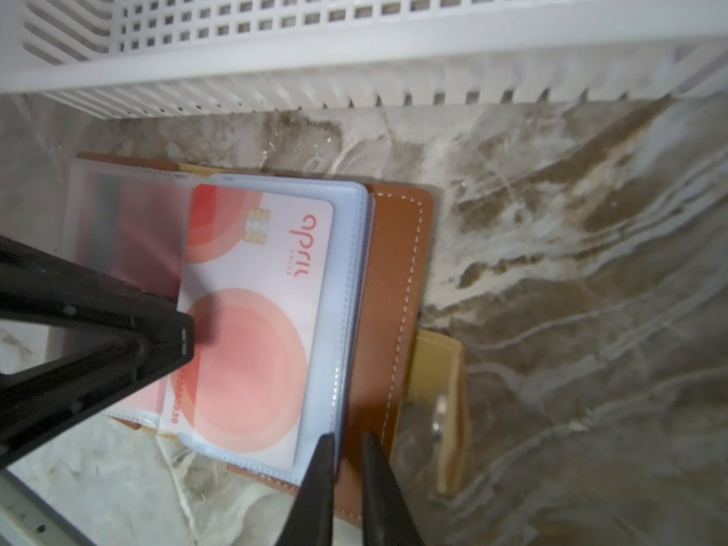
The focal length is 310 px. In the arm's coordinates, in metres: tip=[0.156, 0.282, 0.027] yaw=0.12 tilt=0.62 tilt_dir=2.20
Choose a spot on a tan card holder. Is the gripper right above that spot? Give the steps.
Tan card holder: pixel (395, 286)
Spot straight below the gripper: (351, 441)
Gap right in the picture ≈ 0.016 m
Gap up in the picture ≈ 0.046 m
Picture right, in the arm's axes = (cos(yaw), sin(yaw)) = (cos(0.12), sin(0.12)) = (0.993, 0.120)
Picture up, in the arm's axes = (-sin(yaw), cos(yaw)) = (-0.120, 0.993)
Move = gap right * picture right + gap up * picture up = 0.016 * (0.993, 0.120) + 0.046 * (-0.120, 0.993) = (0.010, 0.048) m
Target = tip + move = (0.156, 0.282) + (0.010, 0.048) = (0.166, 0.330) m
Distance to move = sqrt(0.010^2 + 0.048^2) = 0.049 m
Lined up (within 0.02 m)? 0.049 >= 0.02, so no
